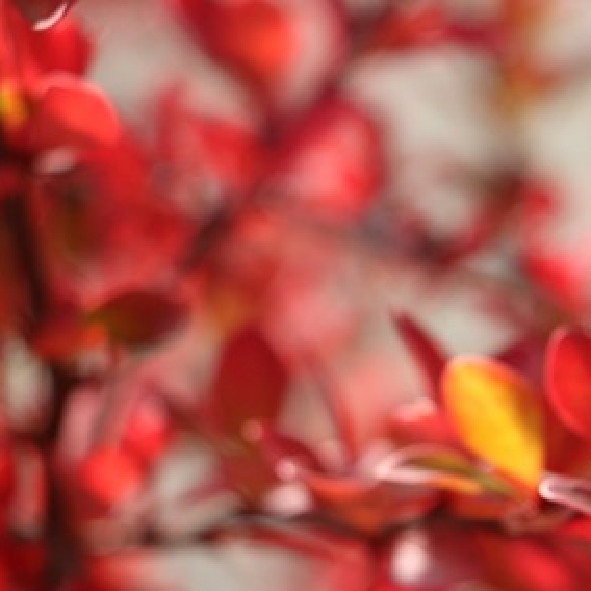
[request] How far is the out-of-focus leaf at <496, 417> from where the picture was taken (inches)? Just the number.
[reply] 11.9
[request] How far is point <80, 96> from where the picture was taken (inches)? Just the number.
[reply] 12.1
[request] How far is point <575, 369> from where the picture was taken (inches)? Just the number.
[reply] 11.6
[request] How far is point <377, 504> from where the picture was taken (inches)? Just the number.
[reply] 12.9
[request] How far is point <136, 479> from where the picture was taken (inches)? Just the number.
[reply] 14.7
[request] what is distance between point <575, 369> and the out-of-focus leaf at <496, 417>
Report lengths in inches. Just the number.
[reply] 0.6
